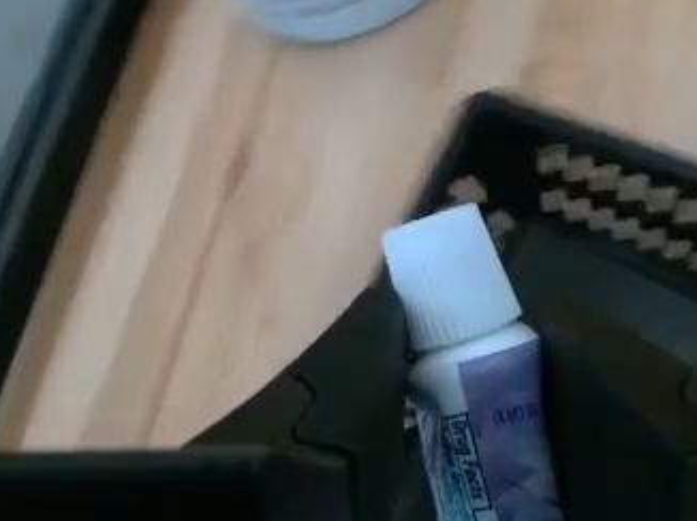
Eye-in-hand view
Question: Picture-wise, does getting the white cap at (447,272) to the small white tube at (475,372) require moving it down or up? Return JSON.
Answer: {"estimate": "down"}

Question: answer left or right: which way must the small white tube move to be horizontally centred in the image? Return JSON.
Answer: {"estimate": "left"}

